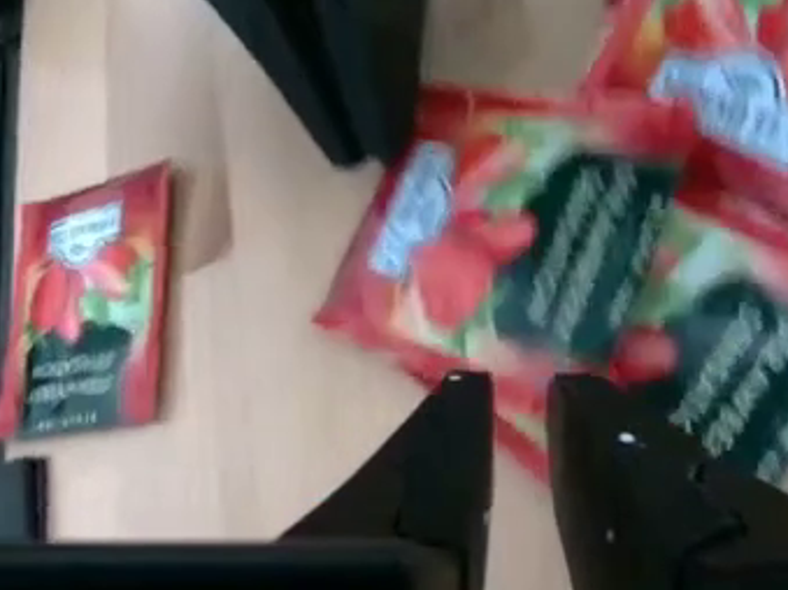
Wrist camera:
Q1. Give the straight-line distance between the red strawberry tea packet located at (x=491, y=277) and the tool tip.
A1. Around 0.046 m.

